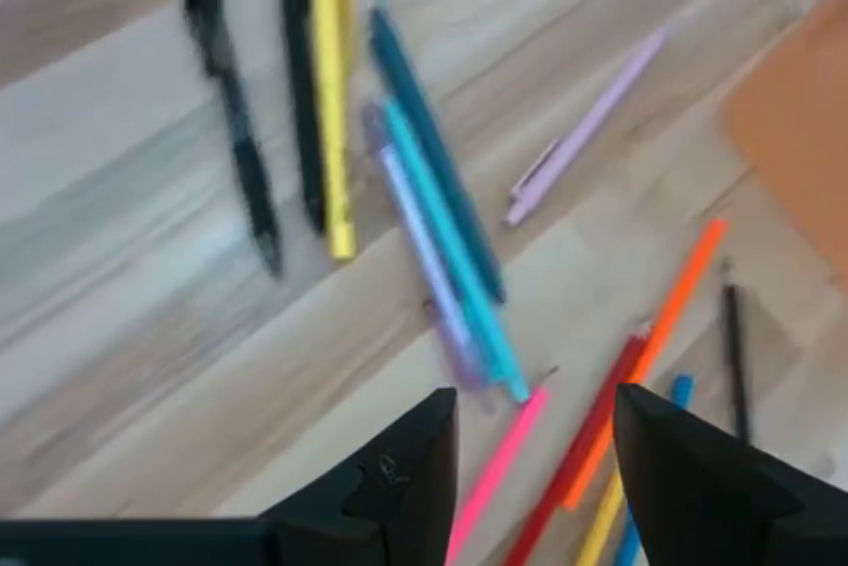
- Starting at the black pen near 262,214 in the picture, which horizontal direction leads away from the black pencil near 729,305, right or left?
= left
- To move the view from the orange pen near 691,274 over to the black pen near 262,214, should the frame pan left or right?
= left
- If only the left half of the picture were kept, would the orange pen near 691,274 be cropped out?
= yes
